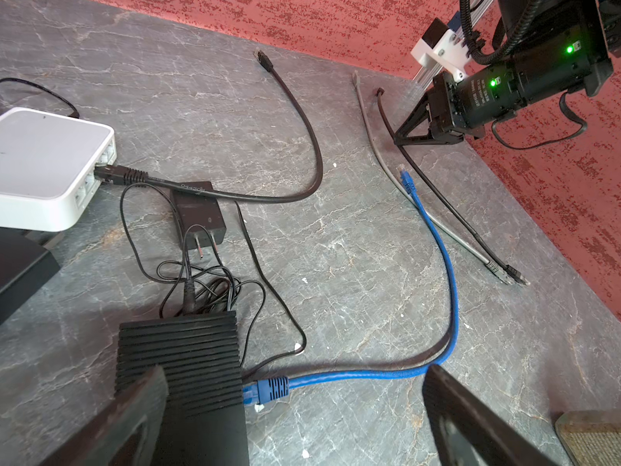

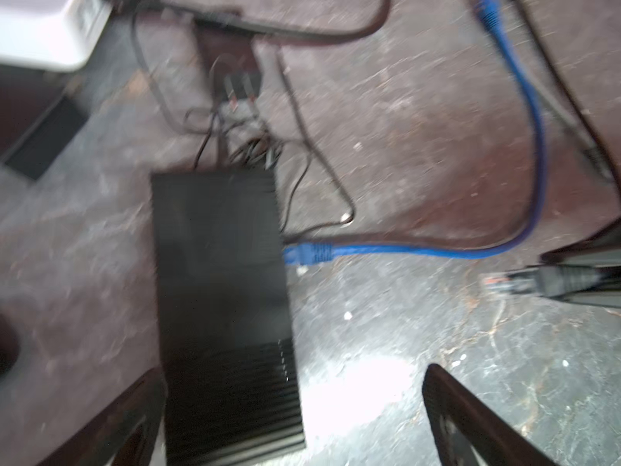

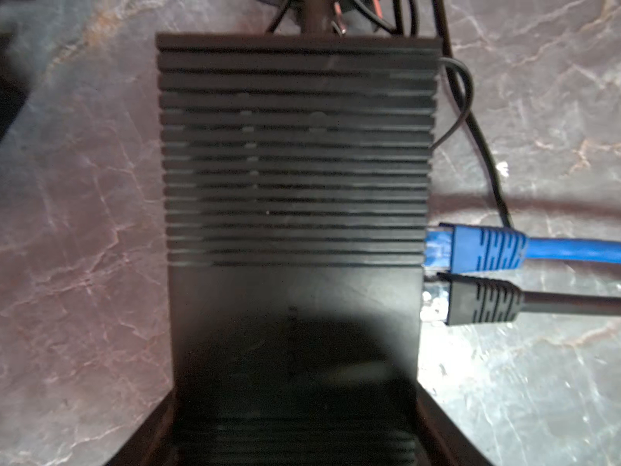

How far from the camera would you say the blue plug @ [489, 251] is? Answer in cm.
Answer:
9.2
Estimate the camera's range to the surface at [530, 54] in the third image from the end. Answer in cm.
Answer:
27.9
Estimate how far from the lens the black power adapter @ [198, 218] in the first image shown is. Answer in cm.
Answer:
20.8
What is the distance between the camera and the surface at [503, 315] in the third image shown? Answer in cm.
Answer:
9.3
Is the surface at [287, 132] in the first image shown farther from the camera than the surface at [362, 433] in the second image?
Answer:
Yes.
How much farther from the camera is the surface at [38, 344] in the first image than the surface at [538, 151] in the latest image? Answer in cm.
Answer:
3.7
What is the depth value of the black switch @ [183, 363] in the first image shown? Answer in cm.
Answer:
14.7
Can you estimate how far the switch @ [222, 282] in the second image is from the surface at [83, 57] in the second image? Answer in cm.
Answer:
14.1
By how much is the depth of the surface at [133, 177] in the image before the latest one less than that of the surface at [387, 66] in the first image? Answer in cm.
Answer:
52.7
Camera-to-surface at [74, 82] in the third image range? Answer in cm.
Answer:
9.5
